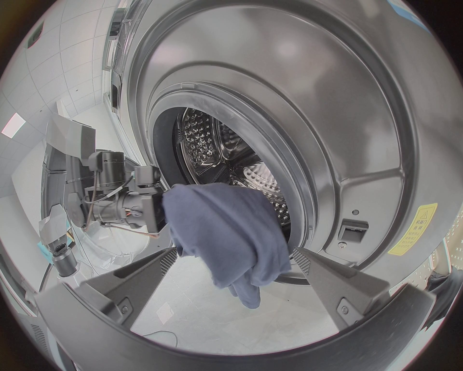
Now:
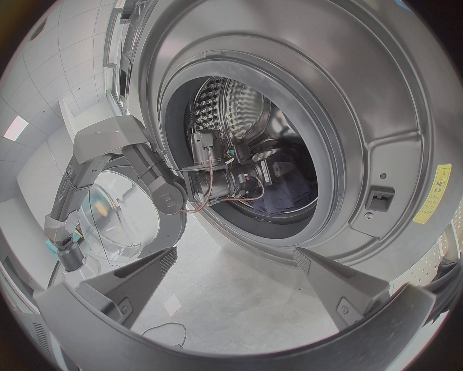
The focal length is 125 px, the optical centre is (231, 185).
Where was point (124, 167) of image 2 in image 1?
hidden
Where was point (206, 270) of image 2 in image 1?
[196, 280]
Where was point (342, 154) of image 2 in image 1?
[311, 190]
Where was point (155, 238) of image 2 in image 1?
[146, 248]
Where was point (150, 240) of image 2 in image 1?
[141, 250]
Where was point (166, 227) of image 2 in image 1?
[156, 238]
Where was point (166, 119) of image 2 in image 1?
[153, 137]
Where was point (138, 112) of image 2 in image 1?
[129, 126]
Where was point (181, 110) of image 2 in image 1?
[169, 129]
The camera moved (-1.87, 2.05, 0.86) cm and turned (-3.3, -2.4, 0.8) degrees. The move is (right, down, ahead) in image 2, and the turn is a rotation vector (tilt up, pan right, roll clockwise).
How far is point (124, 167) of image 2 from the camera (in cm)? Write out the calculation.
Same point in image 1: hidden, so can't triangulate
Estimated depth ≈ 26.3 cm
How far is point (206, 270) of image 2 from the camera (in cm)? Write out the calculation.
Same point in image 1: (196, 280)
Lens distortion: too large to triangulate
Estimated depth ≈ 53.6 cm
